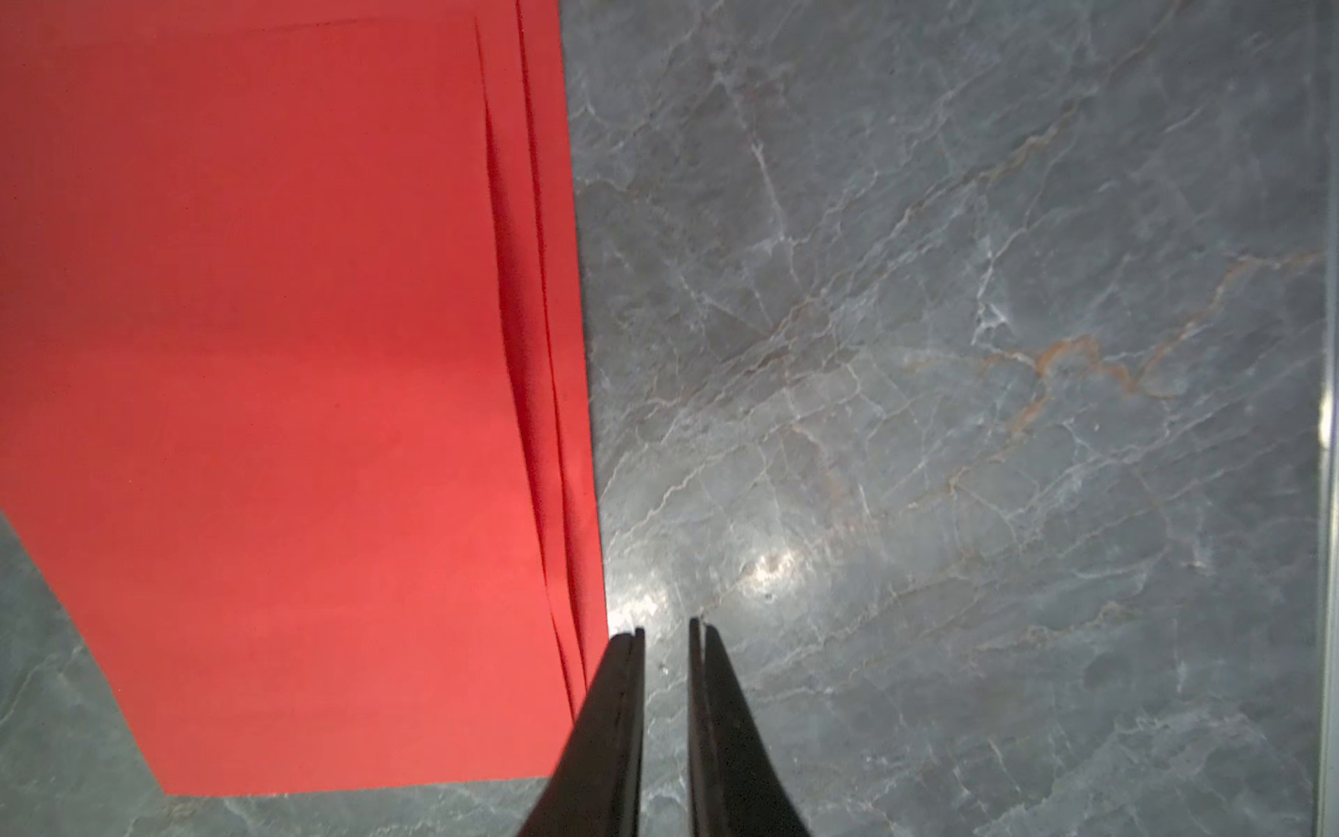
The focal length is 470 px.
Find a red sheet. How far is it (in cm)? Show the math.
Location: (262, 501)
Edges: (205, 38), (310, 789)
Size in the image = √((310 - 205)² + (789 - 38)²) = 758 px
Real size ≈ 21.4 cm
Distance from the camera = focal length · real size / size in the image = 470 · 21.4 / 758 = 13.3 cm
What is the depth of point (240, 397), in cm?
12.9
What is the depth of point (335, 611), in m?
0.147
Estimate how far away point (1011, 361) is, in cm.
12.9
